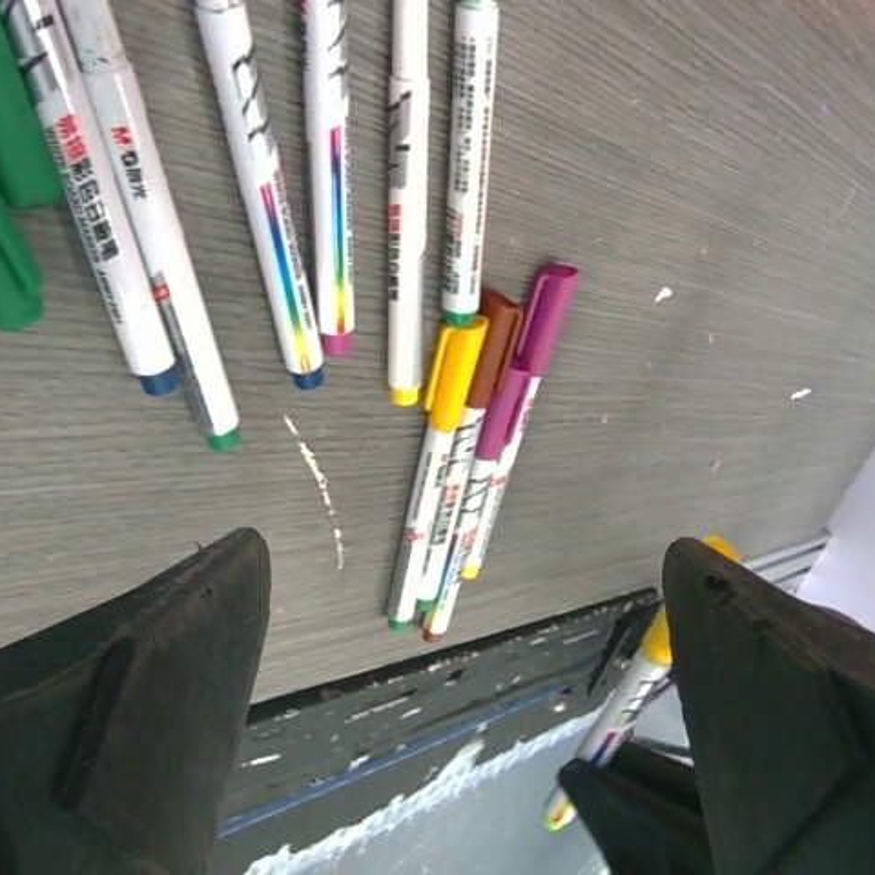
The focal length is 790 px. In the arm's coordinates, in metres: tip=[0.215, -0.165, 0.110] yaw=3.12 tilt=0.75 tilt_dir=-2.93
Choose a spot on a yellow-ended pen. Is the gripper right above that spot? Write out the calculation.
Yellow-ended pen: at (462, 338)
Where the gripper would land: (215, 332)
Error right in the image ≈ 0.075 m
Error up in the image ≈ -0.028 m
Image right, in the arm's axes = (cos(yaw), sin(yaw)) = (cos(3.12), sin(3.12)) = (-1.000, 0.022)
Image up, in the arm's axes = (-sin(yaw), cos(yaw)) = (-0.022, -1.000)
Move = error right × image right + error up × image up = 0.075 × (-1.000, 0.022) + (-0.028) × (-0.022, -1.000) = (-0.074, 0.030) m
Goal = tip + move = (0.215, -0.165) + (-0.074, 0.030) = (0.141, -0.135) m
Length of the move = √((-0.074)² + 0.030²) = 0.080 m
Lined up (within 0.02 m)? 0.080 ≥ 0.02, so no
